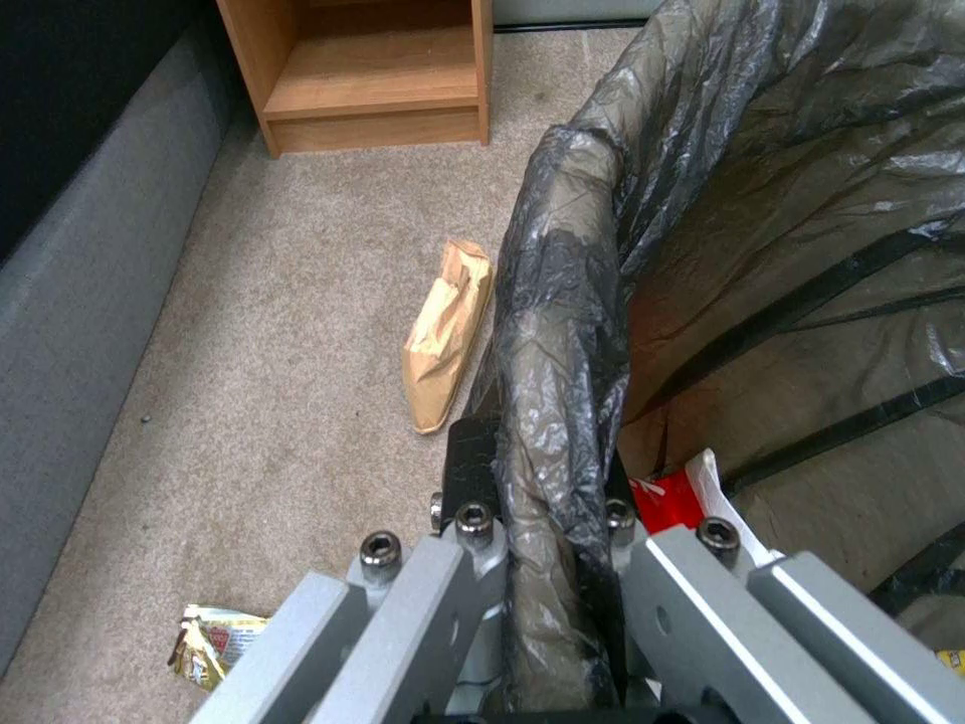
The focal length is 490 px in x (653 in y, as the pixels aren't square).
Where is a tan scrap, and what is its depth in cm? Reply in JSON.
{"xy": [448, 332], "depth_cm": 54.9}
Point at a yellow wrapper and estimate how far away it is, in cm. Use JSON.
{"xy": [216, 643], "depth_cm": 44.9}
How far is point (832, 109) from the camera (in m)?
0.201
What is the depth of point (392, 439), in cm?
56.2
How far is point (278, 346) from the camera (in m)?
0.639
